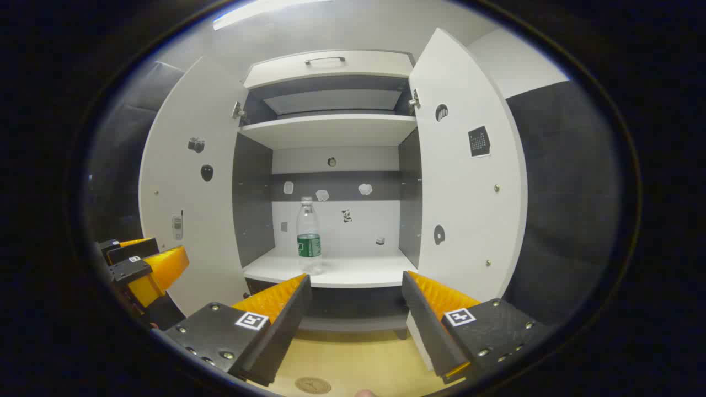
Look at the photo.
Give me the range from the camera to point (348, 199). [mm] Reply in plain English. The distance between the lens and point (348, 199) is 656 mm.
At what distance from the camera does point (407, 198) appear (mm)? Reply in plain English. Relative to the camera, point (407, 198) sits at a depth of 573 mm.
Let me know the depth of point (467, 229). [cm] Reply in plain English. The camera sees point (467, 229) at a depth of 21.3 cm.
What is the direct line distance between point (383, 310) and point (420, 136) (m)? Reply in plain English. Measured in 3D, the distance from point (383, 310) to point (420, 136) is 0.608 m.
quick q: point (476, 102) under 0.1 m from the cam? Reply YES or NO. NO
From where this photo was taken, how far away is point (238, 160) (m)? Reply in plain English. The distance from the camera to point (238, 160) is 0.397 m.
